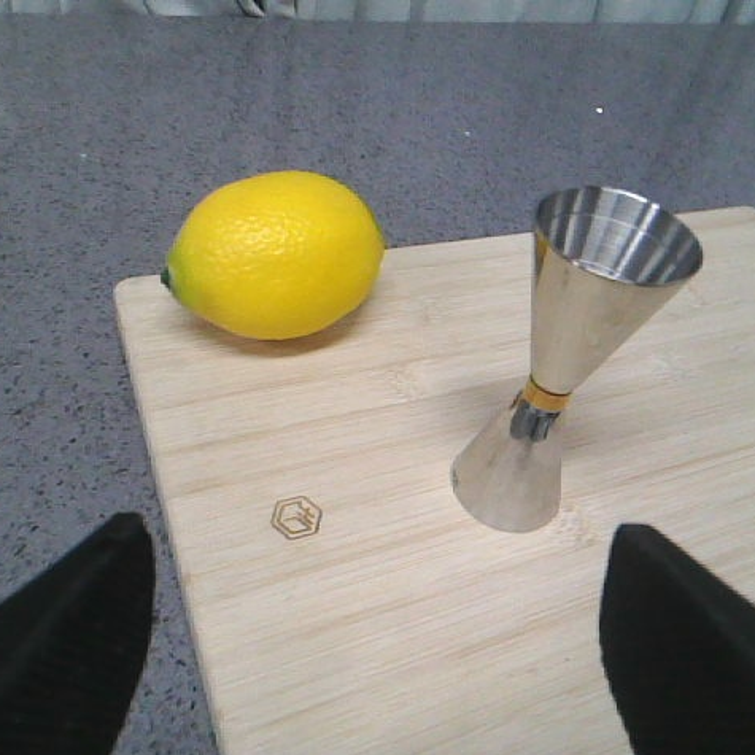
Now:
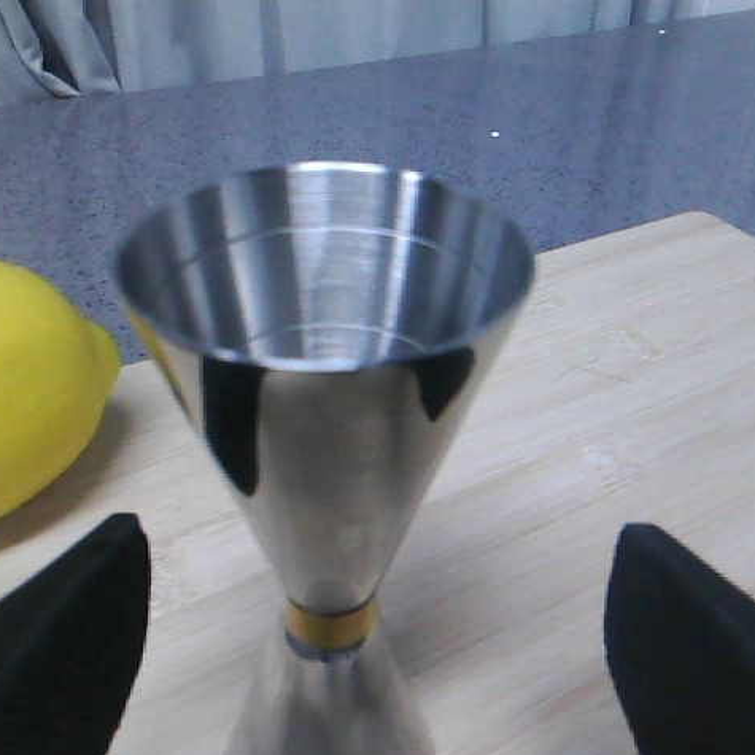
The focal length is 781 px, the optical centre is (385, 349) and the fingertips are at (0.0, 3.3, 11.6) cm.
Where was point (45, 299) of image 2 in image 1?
[363, 210]
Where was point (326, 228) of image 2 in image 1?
[608, 218]
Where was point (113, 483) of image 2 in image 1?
[365, 325]
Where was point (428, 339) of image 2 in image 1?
[635, 275]
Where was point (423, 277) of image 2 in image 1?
[644, 253]
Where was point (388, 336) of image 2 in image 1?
[615, 270]
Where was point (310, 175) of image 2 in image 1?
[610, 194]
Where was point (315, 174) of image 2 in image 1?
[612, 194]
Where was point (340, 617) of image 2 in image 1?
[556, 396]
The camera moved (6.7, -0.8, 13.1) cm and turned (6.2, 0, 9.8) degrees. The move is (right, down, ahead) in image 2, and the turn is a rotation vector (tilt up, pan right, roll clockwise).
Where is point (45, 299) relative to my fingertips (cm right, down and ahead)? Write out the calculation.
Same point in image 1: (363, 210)
Lens distortion: small
Corrected for the turn = (363, 210) rotated by (-6.2, 0, -9.8) degrees = (347, 301)
Parallax in x = 347 - 45 = 302 px
Pixels from centre = 347 - 385 = -38 px
Depth = (focal length × move right - pixels from centre × move ahead) / parallax = (781 × 6.7 - (-38) × 13.1) / 302 = (5232.7 - (-497.8)) / 302 = 5730.5 / 302 = 19.0 cm
Right of the camera = (x - centre x) × depth / focal length = (45 - 385) × 19.0 / 781 = -8.3 cm
Down from the camera = (y - centre y) × depth / focal length = (299 - 349) × 19.0 / 781 = -1.2 cm
From the fingertips = (right, down, depth) - fingertips = (-8.3, -1.2, 19.0) - (0.0, 3.3, 11.6) = (-8.3, -4.5, 7.4) cm
Would the fingertips close on that exact spot? no
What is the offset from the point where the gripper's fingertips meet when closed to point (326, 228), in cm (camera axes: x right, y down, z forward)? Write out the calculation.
Same point in image 1: (608, 218)
Lens distortion: small
Corrected for the turn = (608, 218) rotated by (-6.2, 0, -9.8) degrees = (587, 268)
Parallax in x = 587 - 326 = 261 px
Pixels from centre = 587 - 385 = 202 px
Depth = (focal length × move right - pixels from centre × move ahead) / parallax = (781 × 6.7 - 202 × 13.1) / 261 = (5232.7 - 2646.2) / 261 = 2586.5 / 261 = 9.9 cm
Right of the camera = (x - centre x) × depth / focal length = (326 - 385) × 9.9 / 781 = -0.7 cm
Down from the camera = (y - centre y) × depth / focal length = (228 - 349) × 9.9 / 781 = -1.5 cm
From the fingertips = (right, down, depth) - fingertips = (-0.7, -1.5, 9.9) - (0.0, 3.3, 11.6) = (-0.7, -4.8, -1.7) cm
Would the fingertips close on that exact spot? no
